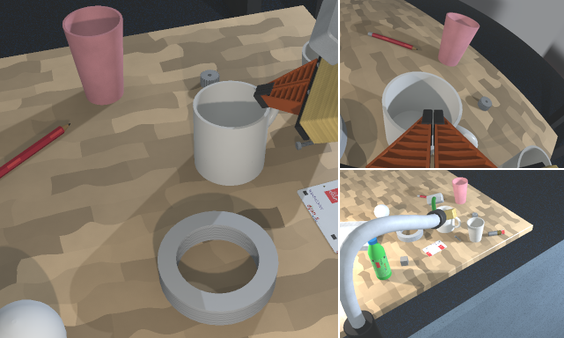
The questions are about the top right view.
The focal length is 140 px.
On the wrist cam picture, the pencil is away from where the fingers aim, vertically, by 6.9 centimetres up.
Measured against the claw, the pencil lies left.
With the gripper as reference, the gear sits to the right.
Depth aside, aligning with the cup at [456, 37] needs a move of 4.3 centimetres right and 7.0 centimetres up.
